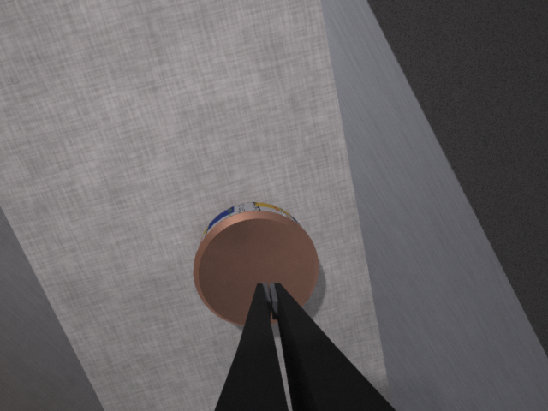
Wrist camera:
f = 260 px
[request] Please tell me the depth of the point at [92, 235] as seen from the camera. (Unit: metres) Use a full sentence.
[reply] From the lens, the point at [92, 235] is about 0.182 m away.
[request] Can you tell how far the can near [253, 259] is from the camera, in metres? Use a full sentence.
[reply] The distance between the lens and the can near [253, 259] is 0.168 m.
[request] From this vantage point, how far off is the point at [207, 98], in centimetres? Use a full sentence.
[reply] The distance between the lens and the point at [207, 98] is 17.5 cm.
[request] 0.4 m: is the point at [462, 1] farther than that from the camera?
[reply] yes
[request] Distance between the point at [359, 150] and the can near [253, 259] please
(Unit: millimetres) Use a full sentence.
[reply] The direct distance between the point at [359, 150] and the can near [253, 259] works out to 113 mm.
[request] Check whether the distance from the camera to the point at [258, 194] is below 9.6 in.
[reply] yes
